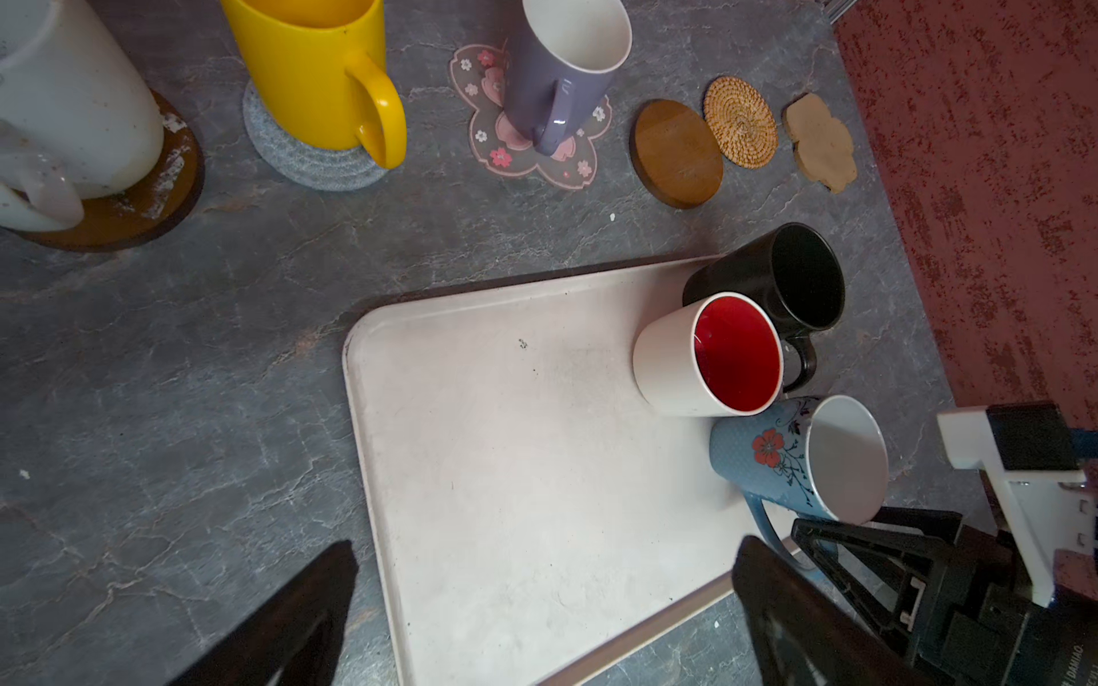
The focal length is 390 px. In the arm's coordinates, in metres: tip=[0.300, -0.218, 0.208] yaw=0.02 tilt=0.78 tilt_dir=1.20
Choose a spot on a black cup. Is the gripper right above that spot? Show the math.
Black cup: pixel (795, 248)
Where the gripper would land: (449, 481)
Error right in the picture ≈ 0.263 m
Error up in the picture ≈ 0.172 m
Picture right, in the arm's axes = (cos(yaw), sin(yaw)) = (cos(0.02), sin(0.02)) = (1.000, 0.020)
Picture up, in the arm's axes = (-sin(yaw), cos(yaw)) = (-0.020, 1.000)
Move = error right × picture right + error up × picture up = 0.263 × (1.000, 0.020) + 0.172 × (-0.020, 1.000) = (0.260, 0.177) m
Target = tip + move = (0.300, -0.218) + (0.260, 0.177) = (0.560, -0.041) m
Distance to move = √(0.260² + 0.177²) = 0.315 m
Lined up (within 0.02 m)? 0.315 ≥ 0.02, so no
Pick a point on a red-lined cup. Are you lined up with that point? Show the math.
Red-lined cup: pixel (684, 341)
Where the gripper would land: (449, 481)
Error right in the picture ≈ 0.150 m
Error up in the picture ≈ 0.090 m
Picture right, in the arm's axes = (cos(yaw), sin(yaw)) = (cos(0.02), sin(0.02)) = (1.000, 0.020)
Picture up, in the arm's axes = (-sin(yaw), cos(yaw)) = (-0.020, 1.000)
Move = error right × picture right + error up × picture up = 0.150 × (1.000, 0.020) + 0.090 × (-0.020, 1.000) = (0.148, 0.093) m
Target = tip + move = (0.300, -0.218) + (0.148, 0.093) = (0.448, -0.125) m
Distance to move = √(0.148² + 0.093²) = 0.175 m
Lined up (within 0.02 m)? 0.175 ≥ 0.02, so no
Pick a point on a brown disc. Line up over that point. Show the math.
Brown disc: pixel (672, 144)
Where the gripper would land: (449, 481)
Error right in the picture ≈ 0.205 m
Error up in the picture ≈ 0.301 m
Picture right, in the arm's axes = (cos(yaw), sin(yaw)) = (cos(0.02), sin(0.02)) = (1.000, 0.020)
Picture up, in the arm's axes = (-sin(yaw), cos(yaw)) = (-0.020, 1.000)
Move = error right × picture right + error up × picture up = 0.205 × (1.000, 0.020) + 0.301 × (-0.020, 1.000) = (0.199, 0.305) m
Target = tip + move = (0.300, -0.218) + (0.199, 0.305) = (0.499, 0.087) m
Distance to move = √(0.199² + 0.305²) = 0.364 m
Already lined up (within 0.02 m)? 0.364 ≥ 0.02, so no
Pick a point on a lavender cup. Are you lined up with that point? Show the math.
Lavender cup: pixel (569, 41)
Where the gripper would land: (449, 481)
Error right in the picture ≈ 0.077 m
Error up in the picture ≈ 0.339 m
Picture right, in the arm's axes = (cos(yaw), sin(yaw)) = (cos(0.02), sin(0.02)) = (1.000, 0.020)
Picture up, in the arm's axes = (-sin(yaw), cos(yaw)) = (-0.020, 1.000)
Move = error right × picture right + error up × picture up = 0.077 × (1.000, 0.020) + 0.339 × (-0.020, 1.000) = (0.070, 0.341) m
Target = tip + move = (0.300, -0.218) + (0.070, 0.341) = (0.370, 0.123) m
Distance to move = √(0.070² + 0.341²) = 0.348 m
Lined up (within 0.02 m)? 0.348 ≥ 0.02, so no
